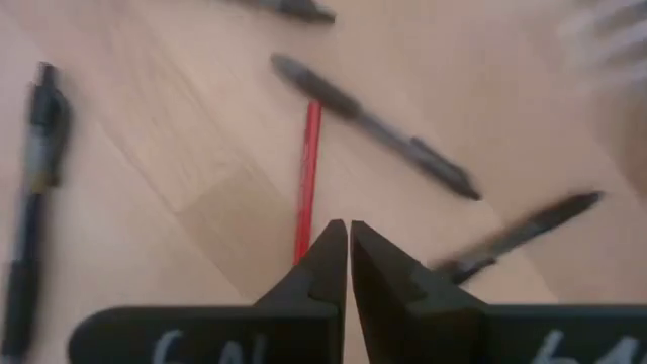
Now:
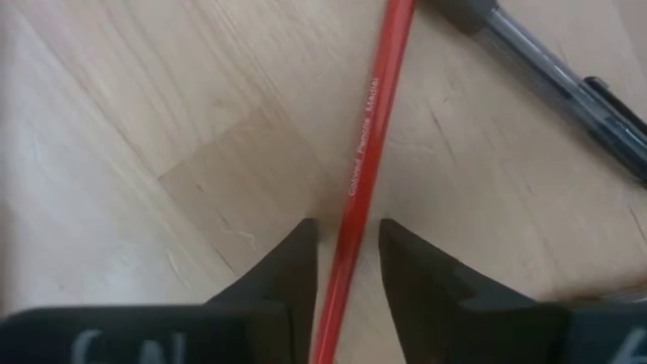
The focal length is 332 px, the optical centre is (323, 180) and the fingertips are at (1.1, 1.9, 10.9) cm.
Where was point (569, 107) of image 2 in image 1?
[407, 151]
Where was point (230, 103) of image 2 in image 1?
[225, 164]
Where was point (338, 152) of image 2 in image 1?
[289, 187]
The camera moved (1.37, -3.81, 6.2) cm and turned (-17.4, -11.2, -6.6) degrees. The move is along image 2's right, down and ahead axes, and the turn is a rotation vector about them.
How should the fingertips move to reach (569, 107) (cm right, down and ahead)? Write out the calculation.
Same point in image 1: (407, 151)
Lens distortion: small
Corrected for the turn = (407, 151) rotated by (17.4, 11.2, 6.6) degrees = (500, 52)
Shift in x = 500 − 569 = -69 px
Pixels from centre = 500 − 323 = 177 px
Depth = (focal length × move right − pixels from centre × move ahead) ÷ shift = (332 × 1.37 − 177 × 6.2) ÷ (-69) = (454.84 − 1097.4) ÷ (-69) = -642.56 ÷ (-69) = 9.3 cm
Right of the camera = (x − centre x) × depth ÷ focal length = (569 − 323) × 9.3 ÷ 332 = 6.9 cm
Down from the camera = (y − centre y) × depth ÷ focal length = (107 − 180) × 9.3 ÷ 332 = -2.0 cm
Offset = (right, down, depth) − fingertips = (6.9, -2.0, 9.3) − (1.1, 1.9, 10.9) = (5.8, -3.9, -1.6) cm
Between the fingers? no
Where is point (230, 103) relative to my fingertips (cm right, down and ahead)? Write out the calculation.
Same point in image 1: (225, 164)
Lens distortion: small
Corrected for the turn = (225, 164) rotated by (17.4, 11.2, 6.6) degrees = (297, 53)
Shift in x = 297 − 230 = 67 px
Pixels from centre = 297 − 323 = -26 px
Depth = (focal length × move right − pixels from centre × move ahead) ÷ shift = (332 × 1.37 − (-26) × 6.2) ÷ 67 = (454.84 − (-161.2)) ÷ 67 = 616.04 ÷ 67 = 9.2 cm
Right of the camera = (x − centre x) × depth ÷ focal length = (230 − 323) × 9.2 ÷ 332 = -2.6 cm
Down from the camera = (y − centre y) × depth ÷ focal length = (103 − 180) × 9.2 ÷ 332 = -2.1 cm
Offset = (right, down, depth) − fingertips = (-2.6, -2.1, 9.2) − (1.1, 1.9, 10.9) = (-3.7, -4.0, -1.7) cm
Between the fingers? no
